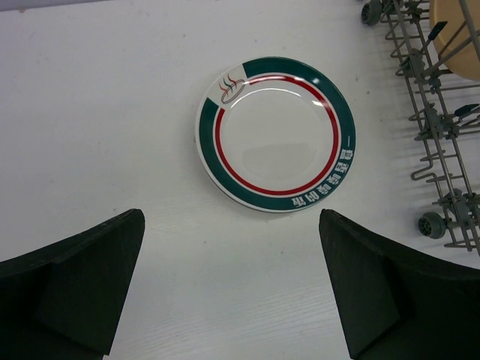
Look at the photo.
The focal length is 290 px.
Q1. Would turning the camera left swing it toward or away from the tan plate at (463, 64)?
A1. away from

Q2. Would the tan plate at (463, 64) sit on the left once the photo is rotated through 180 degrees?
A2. yes

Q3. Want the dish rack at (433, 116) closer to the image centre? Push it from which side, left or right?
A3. right

